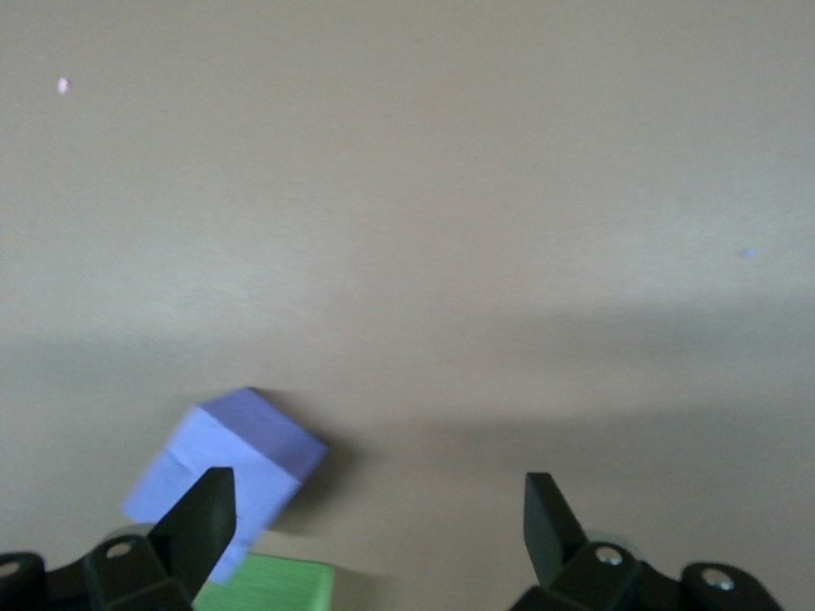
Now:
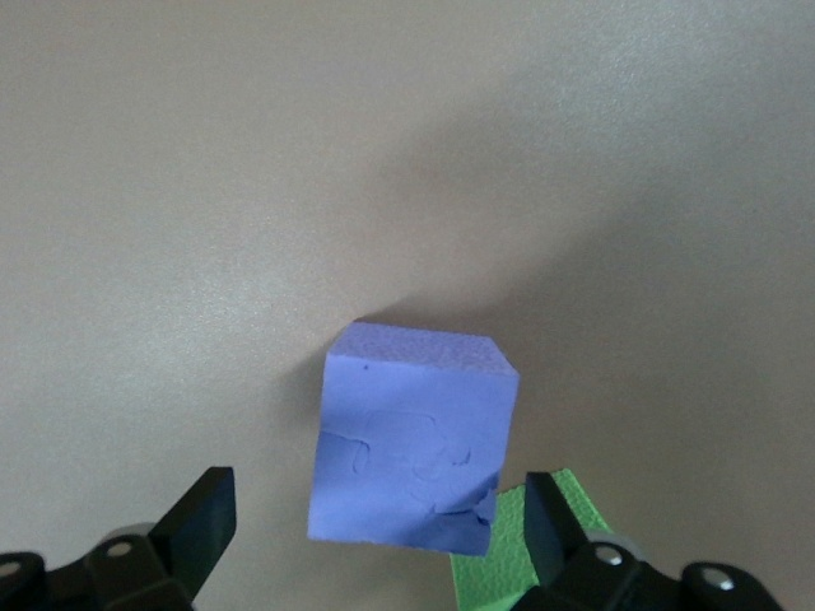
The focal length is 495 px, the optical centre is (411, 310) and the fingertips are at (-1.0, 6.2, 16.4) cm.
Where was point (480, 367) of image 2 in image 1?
[284, 465]
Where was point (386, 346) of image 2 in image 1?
[243, 418]
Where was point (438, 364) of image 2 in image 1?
[258, 448]
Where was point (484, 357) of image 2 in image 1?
[300, 459]
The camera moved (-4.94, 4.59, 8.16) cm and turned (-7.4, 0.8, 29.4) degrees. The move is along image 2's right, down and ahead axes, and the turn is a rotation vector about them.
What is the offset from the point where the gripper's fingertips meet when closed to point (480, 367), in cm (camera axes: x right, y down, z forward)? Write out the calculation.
In image 1: (284, 465)
Lens distortion: small
With the camera's turn undone = (284, 465) rotated by (7.4, -0.8, -29.4) degrees = (355, 442)
Disparity in x = 355 - 480 = -125 px
Pixels from centre = 355 - 411 = -56 px
Depth = (focal length × move right - pixels from centre × move ahead) / disparity = (495 × (-4.94) - (-56) × 8.16) / (-125) = (-2445.3 - (-456.96)) / (-125) = -1988.34 / (-125) = 15.9 cm
Right of the camera = (x - centre x) × depth / focal length = (480 - 411) × 15.9 / 495 = 2.2 cm
Down from the camera = (y - centre y) × depth / focal length = (367 - 310) × 15.9 / 495 = 1.8 cm
Offset = (right, down, depth) - fingertips = (2.2, 1.8, 15.9) - (-1.0, 6.2, 16.4) = (3.2, -4.4, -0.5) cm
Is that point where the fingertips would close? no
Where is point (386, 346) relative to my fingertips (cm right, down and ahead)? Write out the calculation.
In image 1: (243, 418)
Lens distortion: small
With the camera's turn undone = (243, 418) rotated by (7.4, -0.8, -29.4) degrees = (298, 423)
Disparity in x = 298 - 386 = -88 px
Pixels from centre = 298 - 411 = -113 px
Depth = (focal length × move right - pixels from centre × move ahead) / disparity = (495 × (-4.94) - (-113) × 8.16) / (-88) = (-2445.3 - (-922.08)) / (-88) = -1523.22 / (-88) = 17.3 cm
Right of the camera = (x - centre x) × depth / focal length = (386 - 411) × 17.3 / 495 = -0.9 cm
Down from the camera = (y - centre y) × depth / focal length = (346 - 310) × 17.3 / 495 = 1.3 cm
Offset = (right, down, depth) - fingertips = (-0.9, 1.3, 17.3) - (-1.0, 6.2, 16.4) = (0.1, -4.9, 0.9) cm
Is that point where the fingertips would close? no
